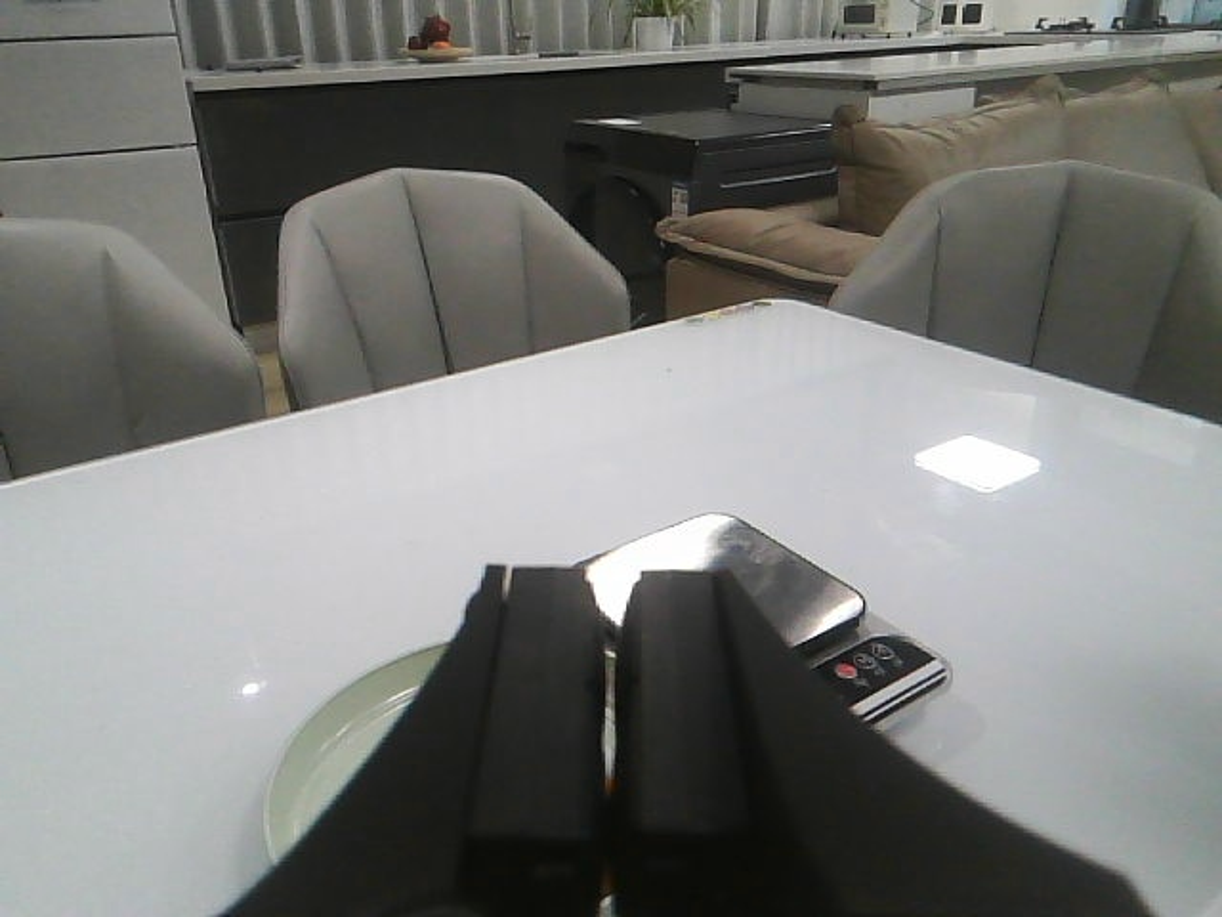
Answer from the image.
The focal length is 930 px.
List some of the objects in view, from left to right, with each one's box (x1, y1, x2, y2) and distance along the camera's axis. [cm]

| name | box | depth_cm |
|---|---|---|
| gray chair | [0, 218, 263, 480] | 104.9 |
| green plate | [263, 644, 615, 864] | 46.4 |
| gray chair | [279, 168, 628, 407] | 126.8 |
| beige cushion | [657, 208, 876, 285] | 185.5 |
| gray chair | [831, 162, 1222, 420] | 116.8 |

